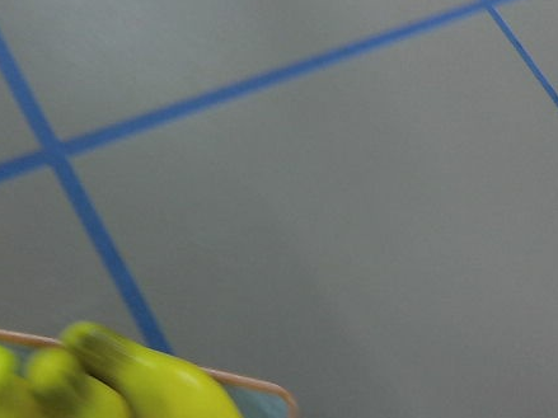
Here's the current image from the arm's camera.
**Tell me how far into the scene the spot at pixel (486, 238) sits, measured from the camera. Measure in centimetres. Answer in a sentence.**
The range from the camera to the spot at pixel (486, 238) is 41.9 centimetres.

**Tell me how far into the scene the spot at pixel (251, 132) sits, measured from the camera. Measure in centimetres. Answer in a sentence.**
The range from the camera to the spot at pixel (251, 132) is 37.4 centimetres.

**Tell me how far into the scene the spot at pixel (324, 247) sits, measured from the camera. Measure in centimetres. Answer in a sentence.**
The range from the camera to the spot at pixel (324, 247) is 36.4 centimetres.

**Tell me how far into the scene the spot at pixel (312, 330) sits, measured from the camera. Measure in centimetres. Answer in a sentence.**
The range from the camera to the spot at pixel (312, 330) is 34.1 centimetres.

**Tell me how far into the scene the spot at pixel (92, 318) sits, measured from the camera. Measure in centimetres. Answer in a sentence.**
The range from the camera to the spot at pixel (92, 318) is 29.5 centimetres.

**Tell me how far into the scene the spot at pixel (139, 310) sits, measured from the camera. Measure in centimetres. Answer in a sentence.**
The range from the camera to the spot at pixel (139, 310) is 30.6 centimetres.

